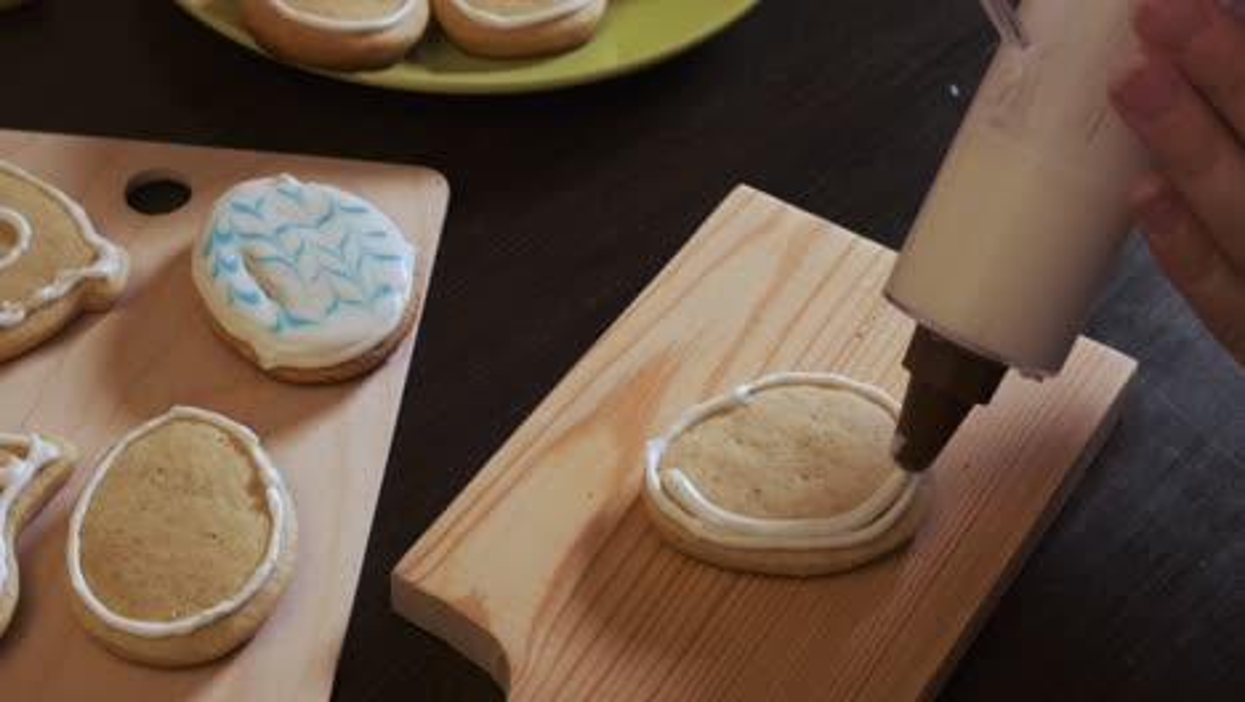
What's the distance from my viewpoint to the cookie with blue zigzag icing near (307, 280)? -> It's 24.8 in away.
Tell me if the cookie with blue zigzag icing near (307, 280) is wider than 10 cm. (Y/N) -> N
